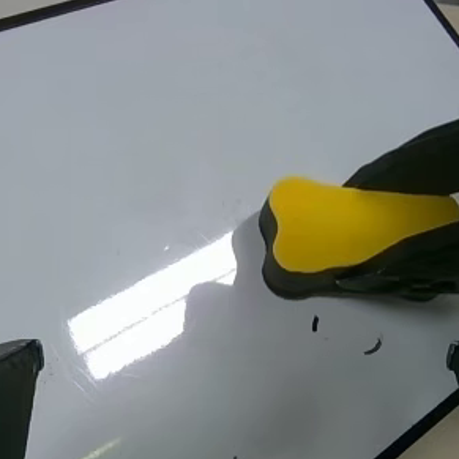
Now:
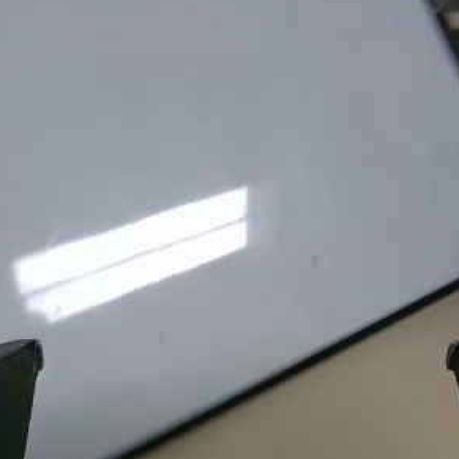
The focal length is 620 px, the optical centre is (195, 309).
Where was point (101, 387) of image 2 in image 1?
out of view
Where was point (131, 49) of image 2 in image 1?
[170, 153]
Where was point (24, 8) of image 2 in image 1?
[60, 136]
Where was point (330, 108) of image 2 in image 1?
hidden
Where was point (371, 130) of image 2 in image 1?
hidden
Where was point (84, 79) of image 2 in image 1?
[129, 195]
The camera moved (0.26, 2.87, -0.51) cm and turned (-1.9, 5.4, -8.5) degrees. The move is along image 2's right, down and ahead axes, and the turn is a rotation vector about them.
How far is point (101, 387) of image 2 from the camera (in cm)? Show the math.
Same point in image 1: out of view, so can't triangulate
Depth: about 18.5 cm
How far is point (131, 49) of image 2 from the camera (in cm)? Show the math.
Same point in image 1: (170, 153)
Lens distortion: small
With the camera's turn undone = (170, 153) rotated by (1.9, -5.4, 8.5) degrees = (136, 124)
Disparity in y = 124 - 49 = 75 px
Pixels from centre = 124 - 309 = -185 px
Depth = (focal length * move down - pixels from centre * move ahead) / disparity = (620 * 2.87 - (-185) * (-0.51)) / 75 = (1779.4 - 94.35) / 75 = 1685.05 / 75 = 22.5 cm
